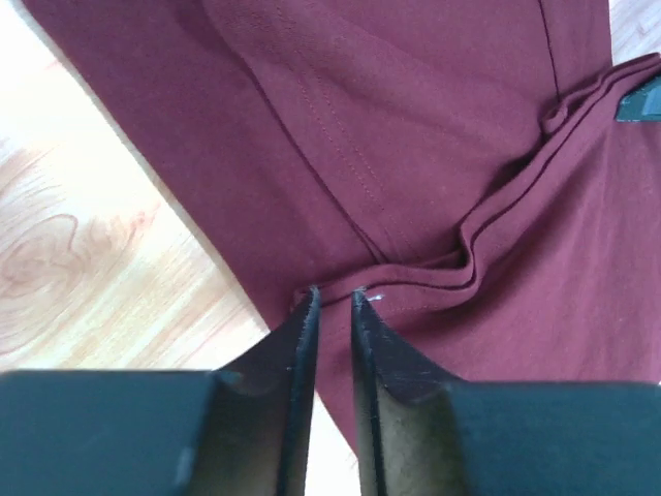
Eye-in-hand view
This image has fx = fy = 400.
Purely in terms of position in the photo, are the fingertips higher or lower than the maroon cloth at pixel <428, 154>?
Lower.

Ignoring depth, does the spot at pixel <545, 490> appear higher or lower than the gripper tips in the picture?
Lower.

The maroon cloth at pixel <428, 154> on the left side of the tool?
No.

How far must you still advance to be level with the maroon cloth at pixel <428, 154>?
0.077 meters.

